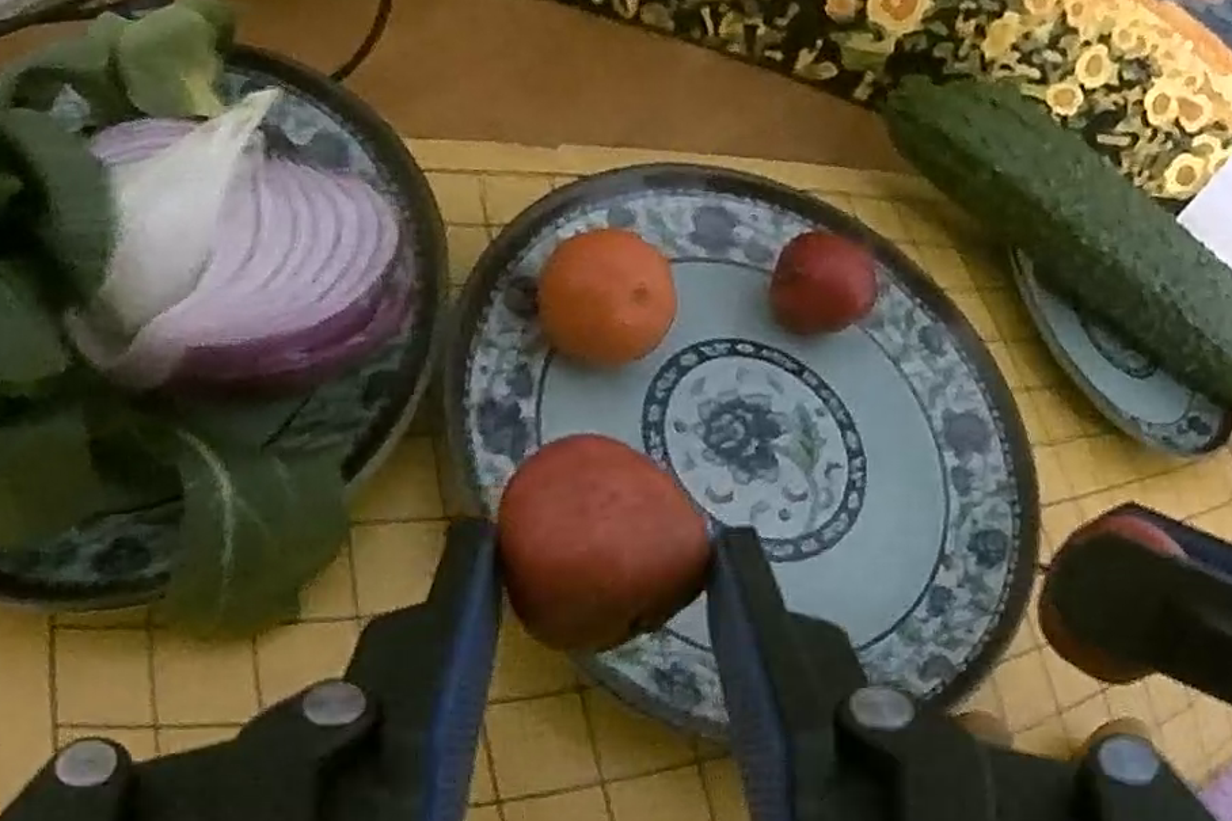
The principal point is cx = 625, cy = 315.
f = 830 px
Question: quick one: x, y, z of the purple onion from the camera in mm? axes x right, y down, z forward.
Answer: (-61, -11, 152)

